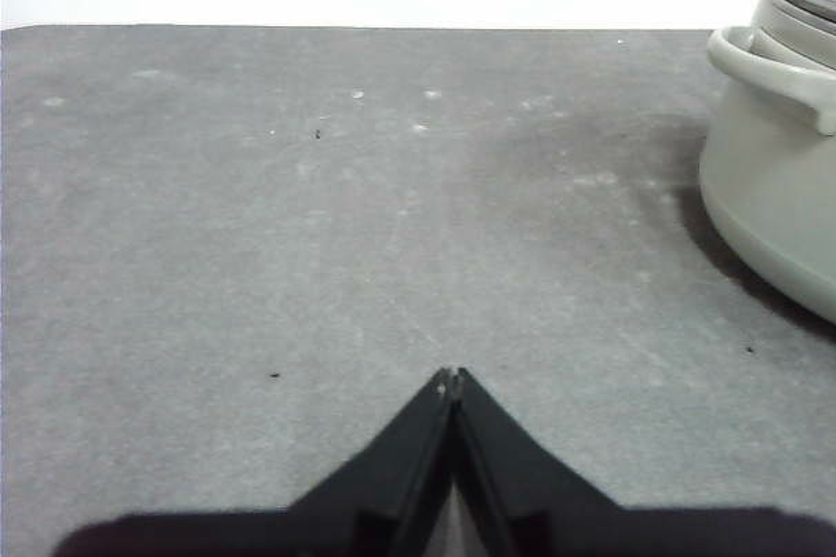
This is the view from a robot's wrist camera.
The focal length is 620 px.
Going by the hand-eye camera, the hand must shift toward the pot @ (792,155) up.
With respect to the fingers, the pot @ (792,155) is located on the right.
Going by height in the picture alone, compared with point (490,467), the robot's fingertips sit higher.
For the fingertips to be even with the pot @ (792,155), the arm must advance 163 mm.
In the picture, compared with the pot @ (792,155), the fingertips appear lower.
